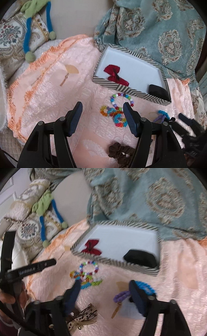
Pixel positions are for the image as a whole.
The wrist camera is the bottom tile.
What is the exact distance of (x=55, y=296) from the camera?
0.218 m

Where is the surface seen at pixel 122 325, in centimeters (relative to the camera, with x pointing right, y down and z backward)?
(4.2, 16.2, -12.6)

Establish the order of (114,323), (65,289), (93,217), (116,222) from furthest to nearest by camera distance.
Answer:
(93,217), (116,222), (65,289), (114,323)

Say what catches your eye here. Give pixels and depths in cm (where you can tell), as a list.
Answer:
- blue bead bracelet [145,287]
- leopard-print bow [84,315]: 14.3 cm

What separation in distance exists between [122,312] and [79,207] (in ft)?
2.286

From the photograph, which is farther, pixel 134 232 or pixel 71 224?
pixel 71 224

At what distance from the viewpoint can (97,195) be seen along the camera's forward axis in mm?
392

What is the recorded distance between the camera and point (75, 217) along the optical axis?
66.2cm

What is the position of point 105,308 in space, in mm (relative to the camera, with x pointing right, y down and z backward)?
(5, 138, -169)

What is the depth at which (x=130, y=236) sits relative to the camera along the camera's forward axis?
344 millimetres

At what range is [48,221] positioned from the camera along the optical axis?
0.630 metres

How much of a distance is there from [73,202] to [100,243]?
49.1 cm

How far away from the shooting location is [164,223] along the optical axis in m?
0.306

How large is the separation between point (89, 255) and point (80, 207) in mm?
493

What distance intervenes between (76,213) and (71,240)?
1.046ft

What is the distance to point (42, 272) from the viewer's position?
0.330 metres

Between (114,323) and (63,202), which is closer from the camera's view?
(114,323)

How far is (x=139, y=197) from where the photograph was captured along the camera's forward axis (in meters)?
0.321
